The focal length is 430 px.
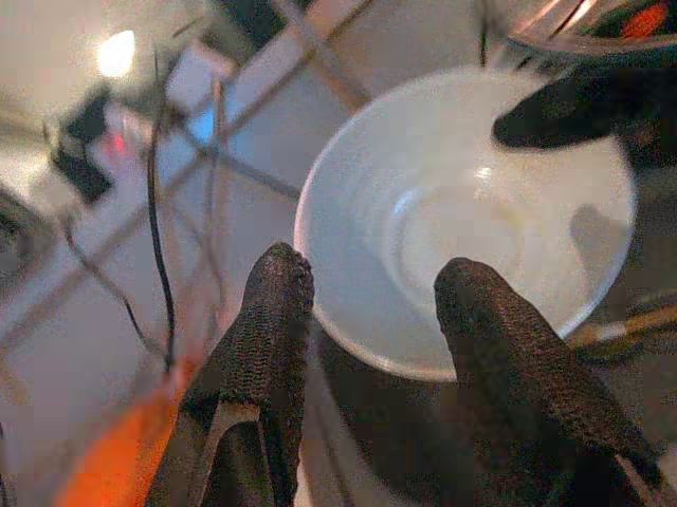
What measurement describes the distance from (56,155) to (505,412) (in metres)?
0.591

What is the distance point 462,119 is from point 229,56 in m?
0.337

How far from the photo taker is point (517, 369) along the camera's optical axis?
66mm

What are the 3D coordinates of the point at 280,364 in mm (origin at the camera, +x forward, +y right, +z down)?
(66, -10, 16)

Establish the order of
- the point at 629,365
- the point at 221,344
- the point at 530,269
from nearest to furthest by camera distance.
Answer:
1. the point at 221,344
2. the point at 530,269
3. the point at 629,365

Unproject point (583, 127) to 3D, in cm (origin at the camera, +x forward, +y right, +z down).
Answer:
(18.6, 10.5, -6.0)

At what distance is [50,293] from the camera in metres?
0.473

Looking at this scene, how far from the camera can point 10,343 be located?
47.8 cm

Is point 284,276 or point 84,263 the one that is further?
point 84,263

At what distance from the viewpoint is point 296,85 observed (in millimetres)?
494

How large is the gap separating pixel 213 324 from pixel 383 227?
1.050 ft

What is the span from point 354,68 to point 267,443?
519mm

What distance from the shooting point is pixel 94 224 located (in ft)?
1.532

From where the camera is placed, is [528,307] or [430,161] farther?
[430,161]

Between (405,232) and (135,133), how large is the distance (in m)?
0.355

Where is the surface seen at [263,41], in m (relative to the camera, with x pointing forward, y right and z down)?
(0.507, -0.096, -0.266)

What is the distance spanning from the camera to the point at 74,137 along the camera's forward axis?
1.649 feet

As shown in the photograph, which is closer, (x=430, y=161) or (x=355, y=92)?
(x=430, y=161)

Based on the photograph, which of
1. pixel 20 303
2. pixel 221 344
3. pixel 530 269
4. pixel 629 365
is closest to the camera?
pixel 221 344

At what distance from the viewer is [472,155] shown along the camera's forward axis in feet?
0.825

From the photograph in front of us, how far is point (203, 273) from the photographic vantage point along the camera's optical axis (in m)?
0.504

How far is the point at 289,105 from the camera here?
496 mm
